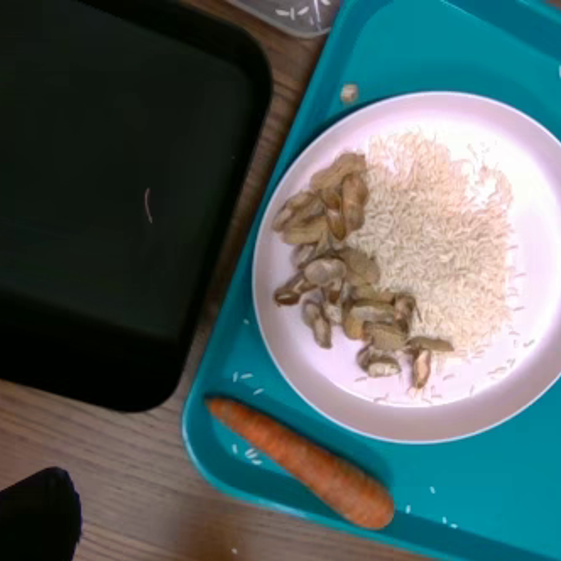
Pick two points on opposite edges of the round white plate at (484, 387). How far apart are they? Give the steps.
Real size ≈ 18.9 cm
Opposite edges: (428, 93), (428, 441)
Apparent size = 441 − 93 = 348 px
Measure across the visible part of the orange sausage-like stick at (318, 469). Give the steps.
Real size ≈ 12.3 cm
Opposite edges: (215, 397), (389, 519)
Apparent size = √((389 − 215)² + (519 − 397)²) = 213 px
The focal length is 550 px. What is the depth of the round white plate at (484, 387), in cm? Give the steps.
Distance = focal length × real size ÷ apparent size = 550 × 18.9 ÷ 348 = 29.9 cm
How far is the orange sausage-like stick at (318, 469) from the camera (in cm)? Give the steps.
Distance = focal length × real size ÷ apparent size = 550 × 12.3 ÷ 213 = 31.8 cm
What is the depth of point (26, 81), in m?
0.259
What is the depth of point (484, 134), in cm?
28.3
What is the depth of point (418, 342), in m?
0.303
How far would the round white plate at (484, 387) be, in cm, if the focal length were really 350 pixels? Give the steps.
Distance = focal length × real size ÷ apparent size = 350 × 18.9 ÷ 348 = 19.0 cm
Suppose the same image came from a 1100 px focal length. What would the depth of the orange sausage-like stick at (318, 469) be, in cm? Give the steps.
Distance = focal length × real size ÷ apparent size = 1100 × 12.3 ÷ 213 = 63.5 cm
